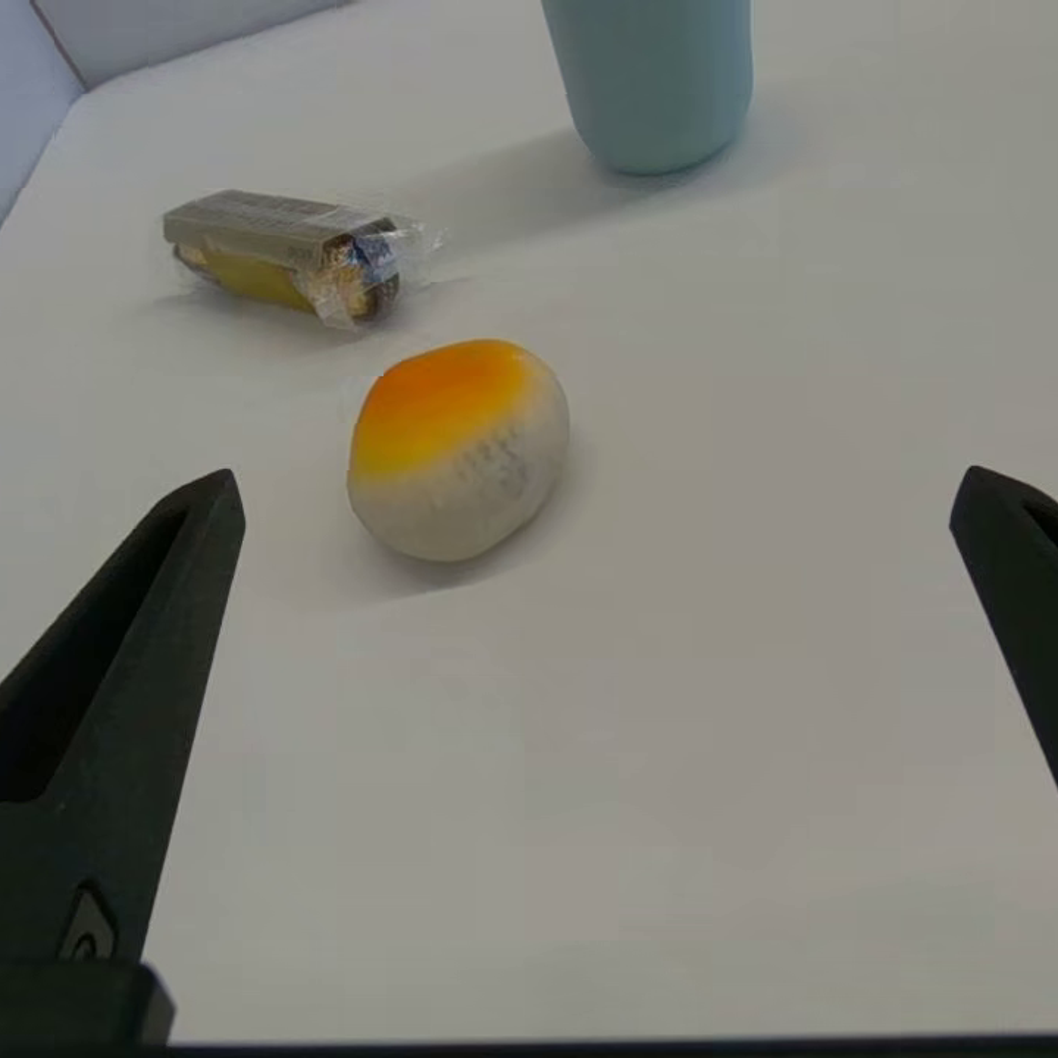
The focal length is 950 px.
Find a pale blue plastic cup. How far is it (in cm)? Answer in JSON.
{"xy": [651, 74], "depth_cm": 32.1}
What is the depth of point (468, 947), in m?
0.192
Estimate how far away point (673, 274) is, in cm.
31.6
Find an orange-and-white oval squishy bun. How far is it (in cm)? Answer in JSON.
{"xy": [459, 447], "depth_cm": 23.9}
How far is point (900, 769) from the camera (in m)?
0.191
